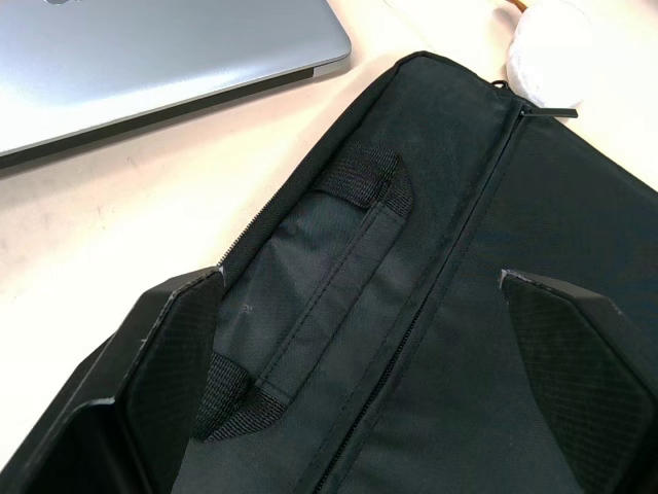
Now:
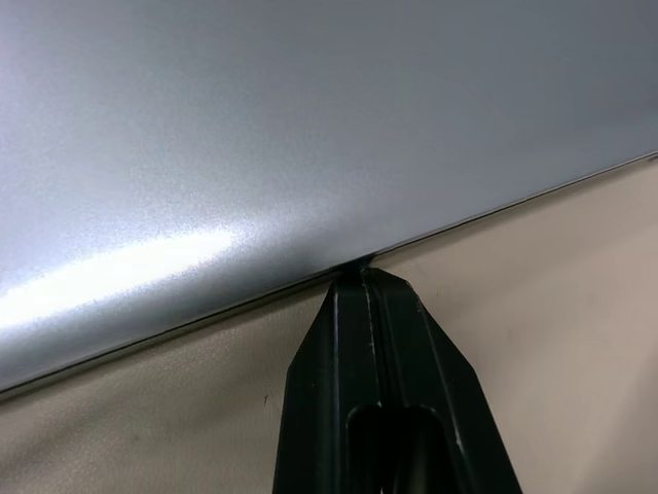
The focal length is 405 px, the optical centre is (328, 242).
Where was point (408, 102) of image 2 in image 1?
[160, 50]
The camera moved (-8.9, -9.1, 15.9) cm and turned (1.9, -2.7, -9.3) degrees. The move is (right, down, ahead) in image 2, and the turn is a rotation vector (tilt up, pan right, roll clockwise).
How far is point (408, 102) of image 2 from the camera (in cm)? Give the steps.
Same point in image 1: (160, 50)
Lens distortion: small
Corrected for the turn = (160, 50) rotated by (-1.9, 2.7, 9.3) degrees = (215, 47)
Shift in x = 215 − 408 = -193 px
Pixels from centre = 215 − 328 = -113 px
Depth = (focal length × move right − pixels from centre × move ahead) ÷ shift = (405 × (-8.9) − (-113) × 15.9) ÷ (-193) = (-3604.5 − (-1796.7)) ÷ (-193) = -1807.8 ÷ (-193) = 9.4 cm
